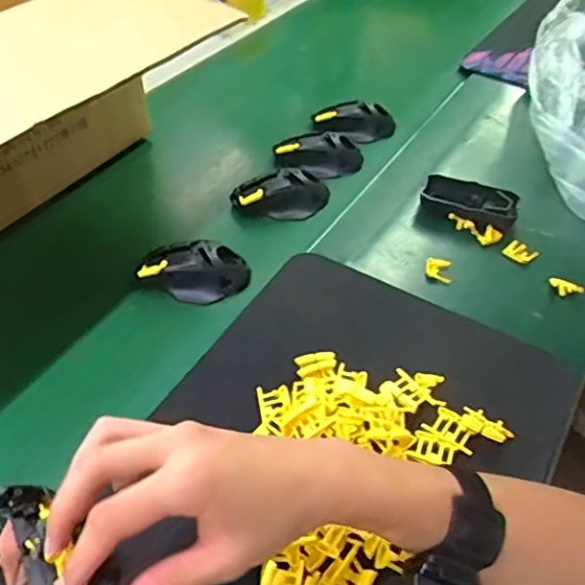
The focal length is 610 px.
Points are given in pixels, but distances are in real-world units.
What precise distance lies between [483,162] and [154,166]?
462mm

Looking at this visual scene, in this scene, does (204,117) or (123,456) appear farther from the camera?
(204,117)

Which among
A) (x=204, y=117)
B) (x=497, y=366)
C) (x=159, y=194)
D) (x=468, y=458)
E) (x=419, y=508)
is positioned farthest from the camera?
(x=204, y=117)

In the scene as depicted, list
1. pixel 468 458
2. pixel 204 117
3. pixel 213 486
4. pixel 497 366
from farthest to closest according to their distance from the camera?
pixel 204 117 > pixel 497 366 > pixel 468 458 > pixel 213 486

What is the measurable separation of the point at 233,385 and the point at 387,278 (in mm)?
198

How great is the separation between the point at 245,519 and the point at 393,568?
0.159m

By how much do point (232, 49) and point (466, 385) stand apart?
107.0 centimetres

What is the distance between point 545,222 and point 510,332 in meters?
0.187

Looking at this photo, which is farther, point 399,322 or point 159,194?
point 159,194

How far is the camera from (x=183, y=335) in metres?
0.648

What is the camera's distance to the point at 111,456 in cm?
31.5

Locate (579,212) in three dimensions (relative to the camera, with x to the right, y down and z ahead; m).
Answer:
(0.350, -0.097, 0.737)

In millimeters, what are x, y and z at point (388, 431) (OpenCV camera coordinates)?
(78, 112, 490)

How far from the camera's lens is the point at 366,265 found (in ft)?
2.108

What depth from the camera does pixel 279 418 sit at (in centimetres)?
50.0

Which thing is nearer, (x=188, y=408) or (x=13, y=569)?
(x=13, y=569)

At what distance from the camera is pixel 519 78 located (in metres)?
0.976

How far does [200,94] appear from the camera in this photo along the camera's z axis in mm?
1620

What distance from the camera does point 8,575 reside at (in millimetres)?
336

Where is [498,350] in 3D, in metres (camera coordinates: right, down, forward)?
(0.207, 0.058, 0.609)

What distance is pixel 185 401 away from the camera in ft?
2.141

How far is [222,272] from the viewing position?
61.4 centimetres

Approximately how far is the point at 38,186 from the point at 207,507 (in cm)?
50.3
